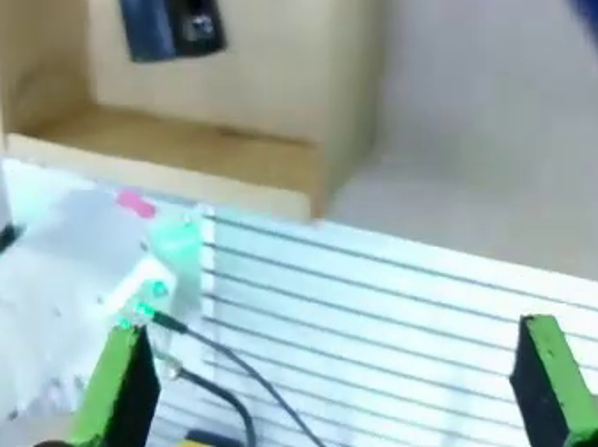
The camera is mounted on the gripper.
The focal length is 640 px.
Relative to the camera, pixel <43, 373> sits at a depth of 20 inches.
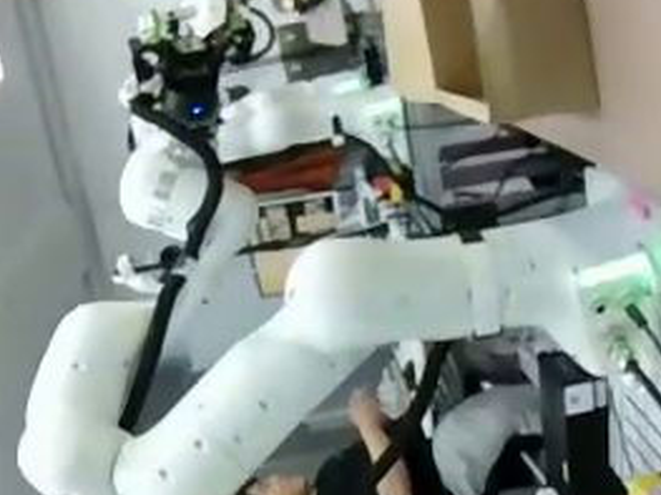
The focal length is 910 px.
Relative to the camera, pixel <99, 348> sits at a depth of 41 inches.
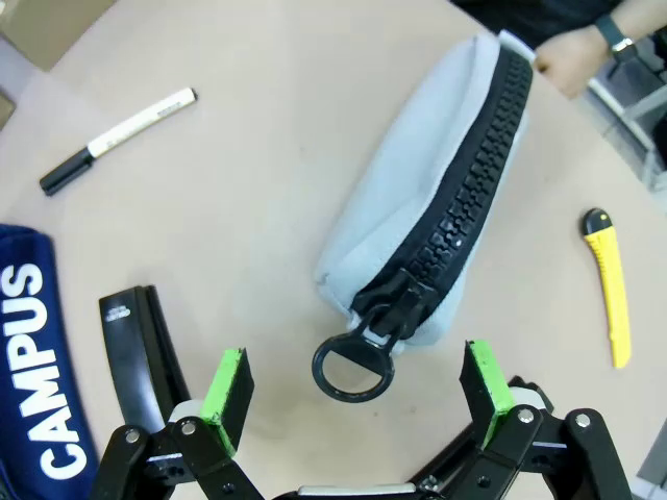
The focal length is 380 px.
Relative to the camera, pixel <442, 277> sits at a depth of 6 inches.
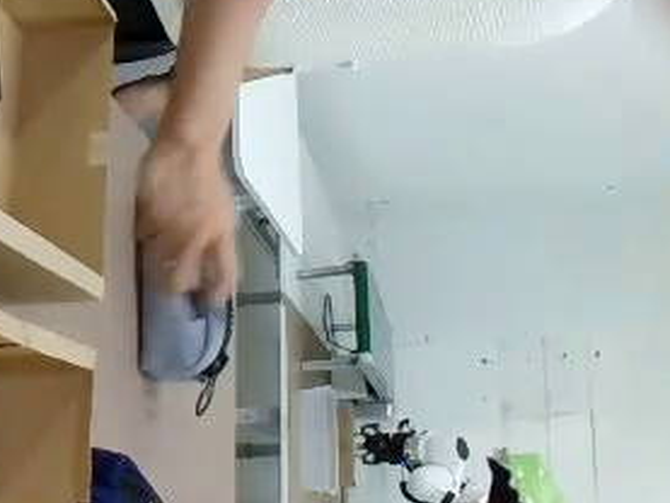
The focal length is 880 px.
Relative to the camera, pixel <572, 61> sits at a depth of 130 inches.
